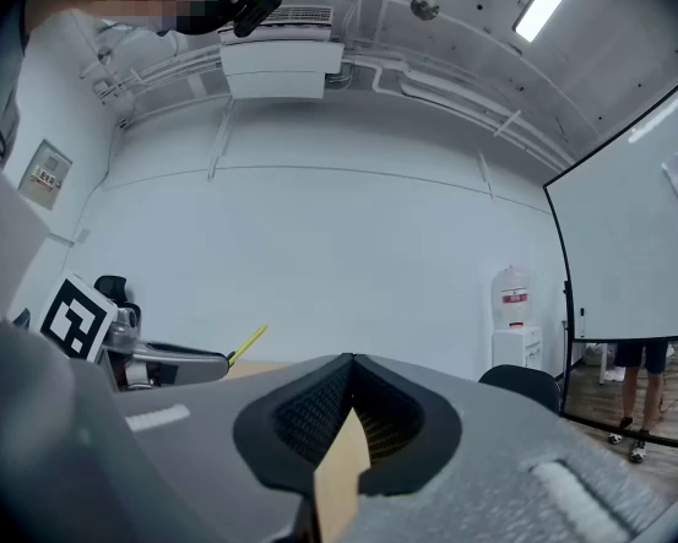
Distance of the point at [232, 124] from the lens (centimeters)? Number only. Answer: 130.9
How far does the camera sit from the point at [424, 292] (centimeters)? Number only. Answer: 113.8
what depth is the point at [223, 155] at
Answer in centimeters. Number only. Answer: 124.0
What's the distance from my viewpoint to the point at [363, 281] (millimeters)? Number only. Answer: 1128
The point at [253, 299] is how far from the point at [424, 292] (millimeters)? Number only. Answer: 1081
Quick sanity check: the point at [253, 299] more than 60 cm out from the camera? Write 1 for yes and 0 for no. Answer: 1
